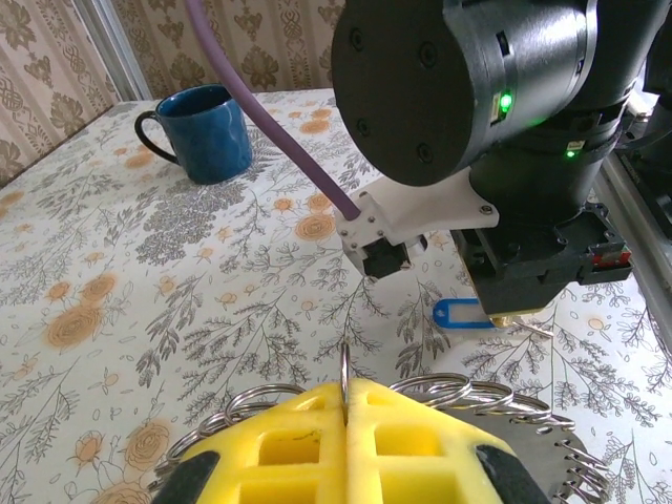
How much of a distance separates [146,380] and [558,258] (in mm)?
268

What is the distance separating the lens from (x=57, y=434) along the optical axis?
26.2 centimetres

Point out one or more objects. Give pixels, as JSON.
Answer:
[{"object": "keyring", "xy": [452, 392]}]

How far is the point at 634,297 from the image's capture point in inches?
11.13

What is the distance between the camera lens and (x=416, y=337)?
0.927 ft

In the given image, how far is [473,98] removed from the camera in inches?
3.81

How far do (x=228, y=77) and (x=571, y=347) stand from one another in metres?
0.25

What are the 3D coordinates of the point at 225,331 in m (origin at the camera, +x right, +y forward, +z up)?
(-0.086, 0.308, -0.059)

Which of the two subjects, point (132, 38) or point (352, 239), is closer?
point (352, 239)

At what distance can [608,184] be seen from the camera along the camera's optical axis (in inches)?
14.96

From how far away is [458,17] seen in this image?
0.09 meters

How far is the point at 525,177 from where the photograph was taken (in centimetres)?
17.9

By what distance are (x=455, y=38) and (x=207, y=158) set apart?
0.40 metres

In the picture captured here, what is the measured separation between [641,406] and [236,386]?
0.24 meters

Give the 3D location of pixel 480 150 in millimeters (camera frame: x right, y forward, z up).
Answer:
(39, 112, 28)

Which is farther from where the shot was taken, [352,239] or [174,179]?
[174,179]

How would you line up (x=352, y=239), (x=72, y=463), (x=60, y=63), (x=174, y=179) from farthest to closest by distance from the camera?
(x=60, y=63) → (x=174, y=179) → (x=72, y=463) → (x=352, y=239)

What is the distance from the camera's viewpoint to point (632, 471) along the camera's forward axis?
20.6cm
